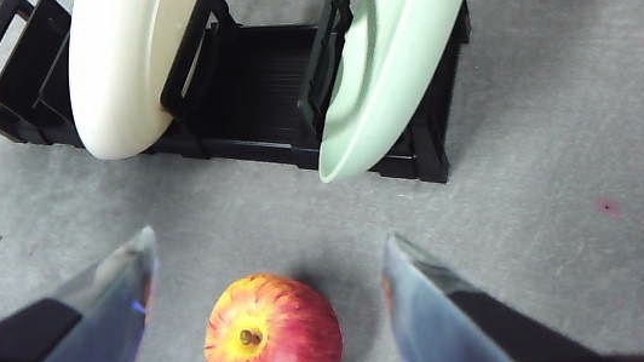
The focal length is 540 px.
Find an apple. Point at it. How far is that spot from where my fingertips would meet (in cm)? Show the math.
Where the fingertips would meet: at (269, 247), depth: about 13.4 cm
Apple: at (274, 337), depth: about 27.1 cm
Ahead = object depth - fingertip depth = 27.1 - 13.4 = 13.7 cm
Right of the fingertips: about 0.2 cm
Down from the fingertips: about 7.1 cm
Total distance = sqrt(ahead^2 + right^2 + down^2) = sqrt(13.7^2 + 0.2^2 + 7.1^2) = 15.4 cm
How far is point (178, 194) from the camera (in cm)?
41.6
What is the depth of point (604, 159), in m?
0.308
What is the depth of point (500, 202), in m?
0.320
